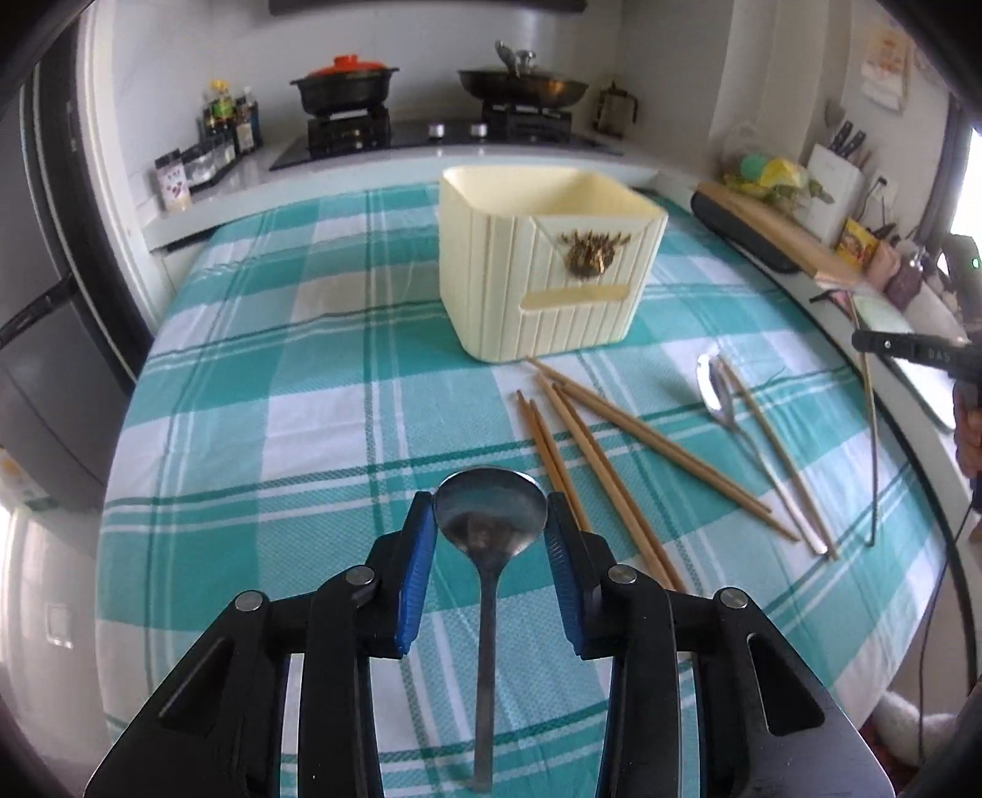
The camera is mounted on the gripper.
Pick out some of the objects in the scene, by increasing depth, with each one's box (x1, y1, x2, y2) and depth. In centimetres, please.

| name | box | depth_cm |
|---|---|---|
| wooden chopstick | [536, 374, 675, 589] | 19.8 |
| cream plastic box | [439, 166, 667, 362] | 23.5 |
| wooden chopstick | [516, 390, 590, 532] | 23.9 |
| black pot | [458, 69, 587, 109] | 62.0 |
| black gas stove | [270, 104, 622, 171] | 64.0 |
| seasoning bottle | [235, 96, 256, 155] | 67.4 |
| glass kettle | [593, 82, 638, 138] | 87.9 |

